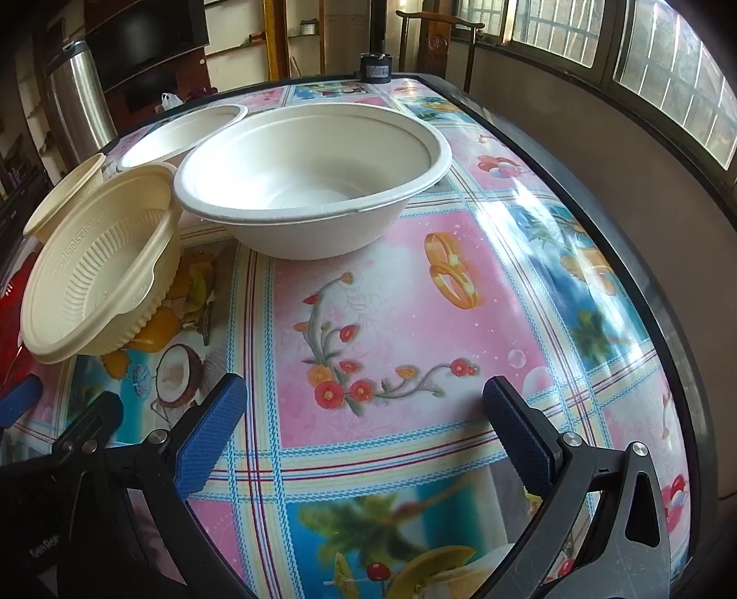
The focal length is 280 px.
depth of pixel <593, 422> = 9.4 cm
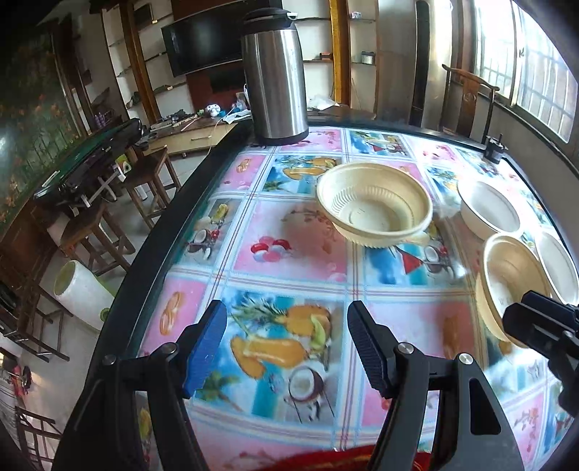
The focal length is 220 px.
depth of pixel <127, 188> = 107.5 cm
